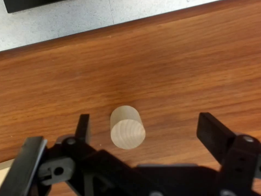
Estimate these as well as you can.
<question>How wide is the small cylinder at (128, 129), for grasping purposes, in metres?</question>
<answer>0.027 metres</answer>
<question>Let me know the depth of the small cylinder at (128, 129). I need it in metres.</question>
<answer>0.158 metres</answer>
